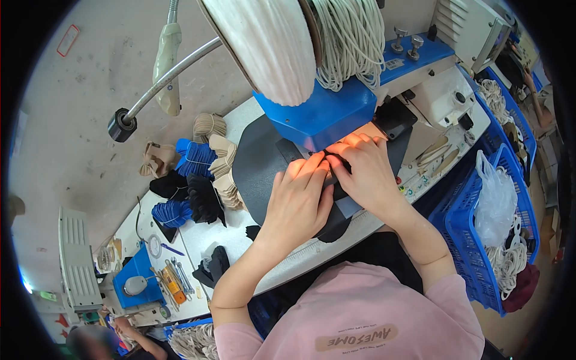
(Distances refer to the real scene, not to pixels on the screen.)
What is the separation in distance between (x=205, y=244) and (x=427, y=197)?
95.2 cm

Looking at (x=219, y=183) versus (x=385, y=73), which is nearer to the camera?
(x=385, y=73)

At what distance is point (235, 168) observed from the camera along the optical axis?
30.6cm

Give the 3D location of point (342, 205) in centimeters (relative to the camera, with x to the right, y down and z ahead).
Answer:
(7.4, 2.5, 25.7)

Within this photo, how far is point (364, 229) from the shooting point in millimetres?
408

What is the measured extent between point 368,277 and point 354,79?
417 millimetres

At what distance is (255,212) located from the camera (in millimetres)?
284

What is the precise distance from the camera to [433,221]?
569 mm

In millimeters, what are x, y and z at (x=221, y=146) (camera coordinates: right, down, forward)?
(-184, -111, 457)

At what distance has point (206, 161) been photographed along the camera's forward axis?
0.484 meters

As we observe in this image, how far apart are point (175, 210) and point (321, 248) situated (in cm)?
42.5

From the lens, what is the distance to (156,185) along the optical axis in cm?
47.0

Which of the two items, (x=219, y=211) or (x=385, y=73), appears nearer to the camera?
(x=385, y=73)

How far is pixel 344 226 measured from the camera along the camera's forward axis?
39.3 cm

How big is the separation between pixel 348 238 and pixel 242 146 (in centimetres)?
30.9

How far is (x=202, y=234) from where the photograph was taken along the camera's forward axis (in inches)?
19.80

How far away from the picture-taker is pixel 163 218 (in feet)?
1.459

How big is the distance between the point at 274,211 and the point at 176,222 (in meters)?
0.403

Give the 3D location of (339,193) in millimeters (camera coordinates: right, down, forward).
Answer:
(69, 8, 259)

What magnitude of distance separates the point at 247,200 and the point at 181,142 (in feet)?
1.128
